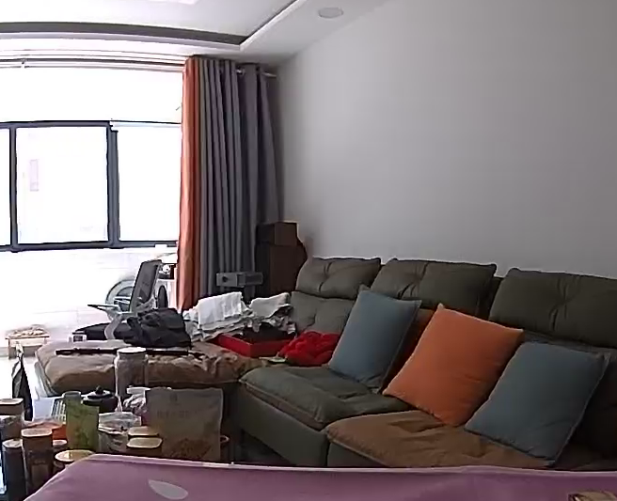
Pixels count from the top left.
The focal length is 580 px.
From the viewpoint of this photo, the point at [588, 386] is 58.5 inches away.
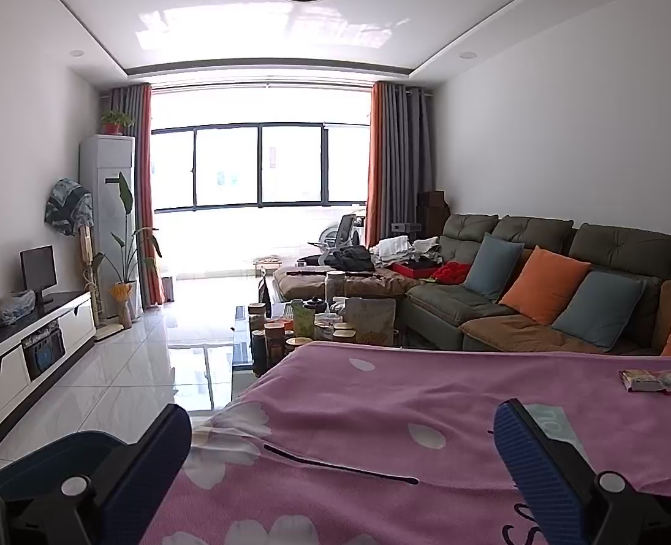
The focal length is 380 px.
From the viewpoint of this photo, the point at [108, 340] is 100.3 inches away.
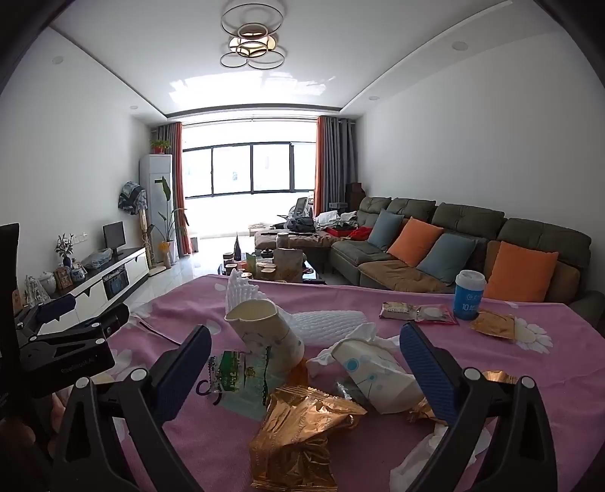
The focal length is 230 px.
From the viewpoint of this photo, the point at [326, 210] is 149.4 inches away.
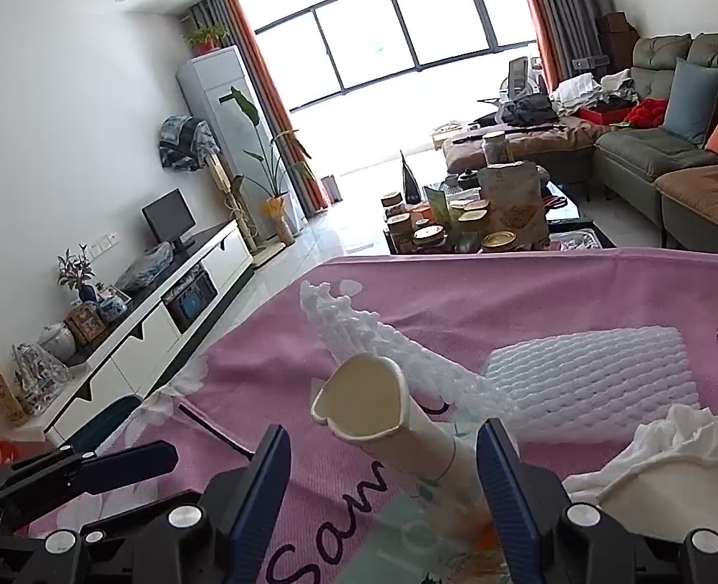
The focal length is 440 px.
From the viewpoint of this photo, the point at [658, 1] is 74.8 inches away.
